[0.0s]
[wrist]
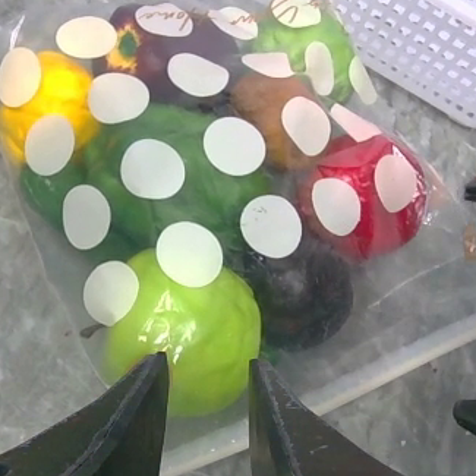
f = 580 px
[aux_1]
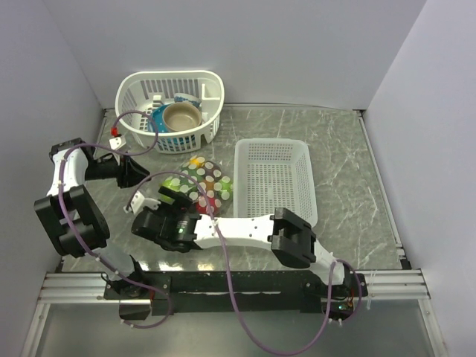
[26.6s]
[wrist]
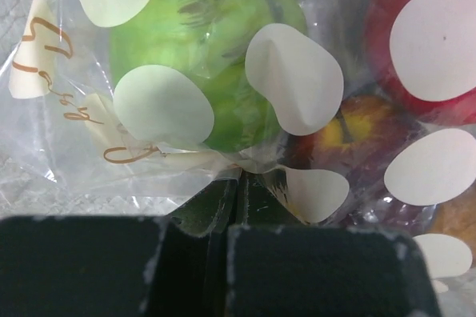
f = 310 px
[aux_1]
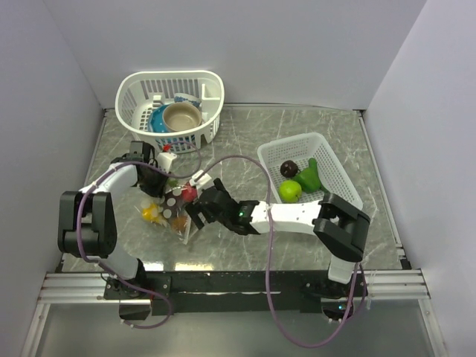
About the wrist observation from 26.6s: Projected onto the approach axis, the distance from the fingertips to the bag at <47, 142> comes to 2.0 cm.
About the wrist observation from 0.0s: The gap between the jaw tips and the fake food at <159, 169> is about 13.3 cm.
